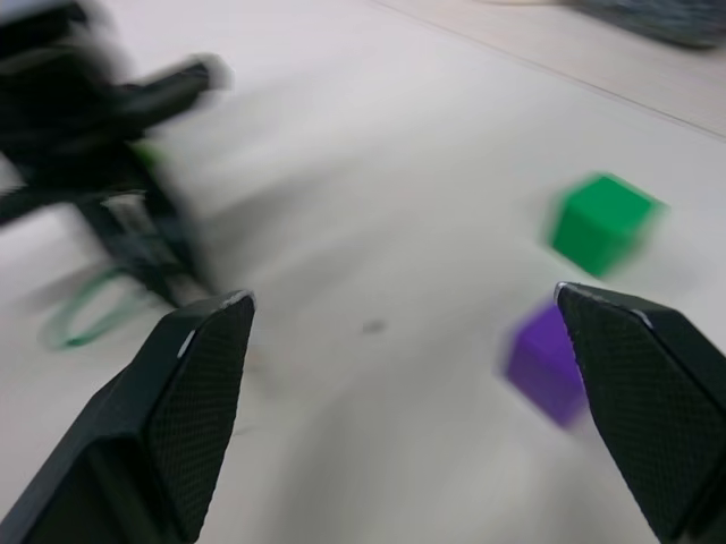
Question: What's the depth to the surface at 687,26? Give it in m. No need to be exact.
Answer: 0.37

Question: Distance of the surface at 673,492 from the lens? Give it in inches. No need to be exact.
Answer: 3

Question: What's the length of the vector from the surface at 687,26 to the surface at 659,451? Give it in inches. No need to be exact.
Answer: 17

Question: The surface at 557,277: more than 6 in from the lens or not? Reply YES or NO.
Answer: YES

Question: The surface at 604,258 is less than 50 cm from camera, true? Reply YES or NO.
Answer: YES

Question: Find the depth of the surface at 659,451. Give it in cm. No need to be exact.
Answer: 7

